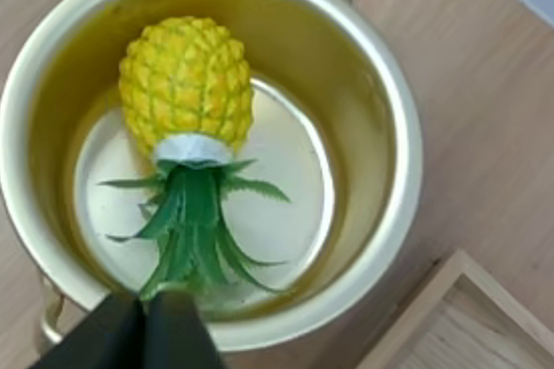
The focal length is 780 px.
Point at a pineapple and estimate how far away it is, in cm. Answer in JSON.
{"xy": [186, 75], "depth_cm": 32.2}
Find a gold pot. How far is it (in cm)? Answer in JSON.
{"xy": [335, 138], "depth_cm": 36.5}
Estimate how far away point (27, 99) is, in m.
0.302
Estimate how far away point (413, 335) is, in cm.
34.2
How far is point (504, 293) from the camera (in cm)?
33.9
